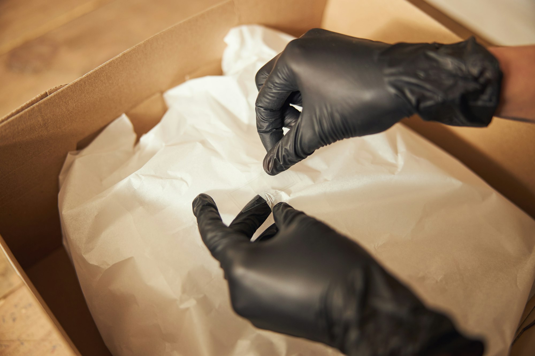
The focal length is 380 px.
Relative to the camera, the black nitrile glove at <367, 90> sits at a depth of 28.7 cm.
